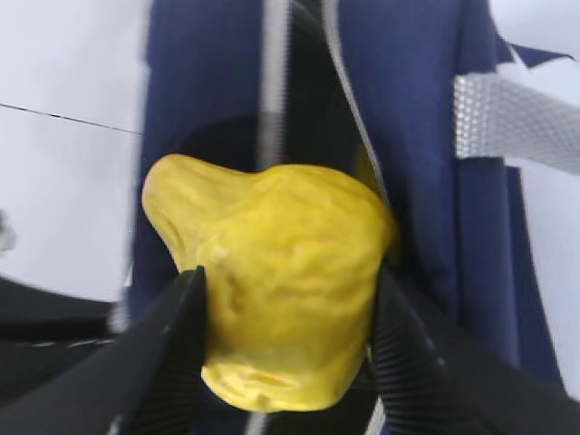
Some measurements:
Query: how far is the pear at 282,273 from pixel 443,103 in real life
(in centimetres) A rough figure will do. Leave out the unit.
Result: 5
Query: Checking: how far is the pear at 282,273 from my camera right now, in centimetres? A rough figure will do. Leave out the unit.
Result: 10
Query: How much distance lies between pixel 362,340 and pixel 430,104, point to point, in centimetres? A rough figure will do. Leave out the unit.
Result: 6
